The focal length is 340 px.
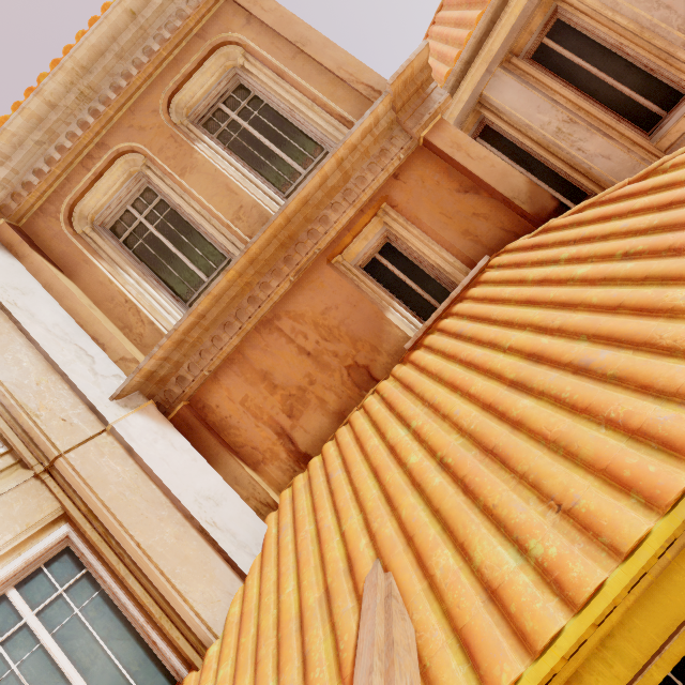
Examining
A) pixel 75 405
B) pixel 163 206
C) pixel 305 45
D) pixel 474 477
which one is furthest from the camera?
pixel 163 206

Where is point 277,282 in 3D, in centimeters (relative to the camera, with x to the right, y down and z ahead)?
(-87, -82, 462)

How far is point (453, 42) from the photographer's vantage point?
6.24 meters

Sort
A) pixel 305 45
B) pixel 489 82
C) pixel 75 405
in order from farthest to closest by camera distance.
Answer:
pixel 489 82 > pixel 305 45 > pixel 75 405

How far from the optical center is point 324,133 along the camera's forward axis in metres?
5.11

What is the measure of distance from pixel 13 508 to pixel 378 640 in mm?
3840

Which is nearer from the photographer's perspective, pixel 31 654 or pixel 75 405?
pixel 31 654

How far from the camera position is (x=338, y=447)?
13.5 feet

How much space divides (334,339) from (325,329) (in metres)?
0.19

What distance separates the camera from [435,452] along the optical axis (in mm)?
2770

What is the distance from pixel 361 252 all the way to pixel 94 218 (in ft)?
14.0

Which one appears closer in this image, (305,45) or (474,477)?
(474,477)

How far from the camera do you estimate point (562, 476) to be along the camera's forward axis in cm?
185

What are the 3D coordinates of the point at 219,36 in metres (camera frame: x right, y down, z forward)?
(-1.86, -4.64, 5.20)

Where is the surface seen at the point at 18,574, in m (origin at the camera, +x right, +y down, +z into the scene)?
(-3.11, 2.22, 3.29)

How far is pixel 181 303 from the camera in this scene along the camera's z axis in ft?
17.1

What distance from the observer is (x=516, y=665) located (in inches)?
57.7

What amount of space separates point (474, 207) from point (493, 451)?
3.47 m

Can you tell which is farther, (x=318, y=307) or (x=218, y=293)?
(x=318, y=307)

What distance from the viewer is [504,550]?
1840 millimetres

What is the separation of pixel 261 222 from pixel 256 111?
2140mm

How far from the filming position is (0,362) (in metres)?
4.05

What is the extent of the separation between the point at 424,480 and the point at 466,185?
388 centimetres
